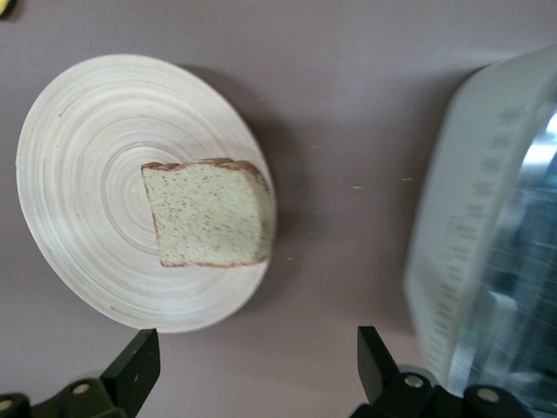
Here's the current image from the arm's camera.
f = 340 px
How do I reposition the tool tip sideways and up or down so it's aimed at the round beige wooden plate seen at (115, 113)? Reply in plain English.
Shift it 16.0cm to the left and 13.8cm up.
Can you tell how far the round beige wooden plate seen at (115, 113) is from the camera? Reply in plain English.
About 34.9cm.
